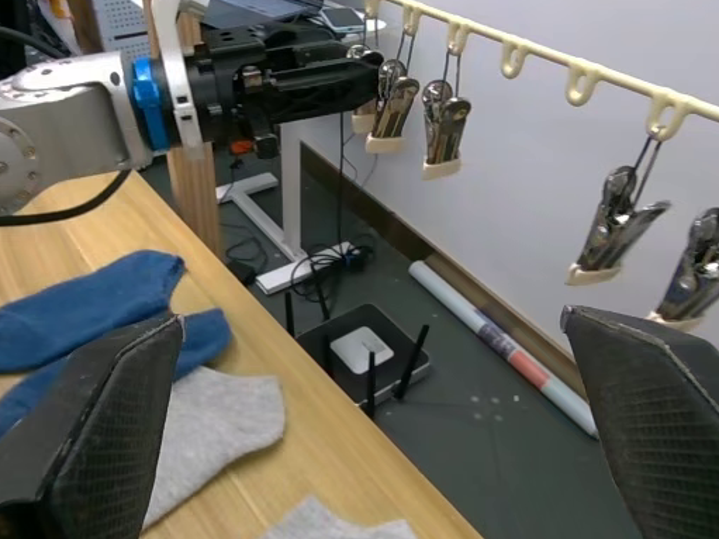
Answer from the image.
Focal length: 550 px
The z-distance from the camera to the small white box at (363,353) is 133.5 cm.
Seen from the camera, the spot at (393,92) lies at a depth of 31.4 cm.
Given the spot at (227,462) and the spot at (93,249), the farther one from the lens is the spot at (93,249).
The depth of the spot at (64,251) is 58.7 cm.
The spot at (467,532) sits 38.0 cm from the camera.
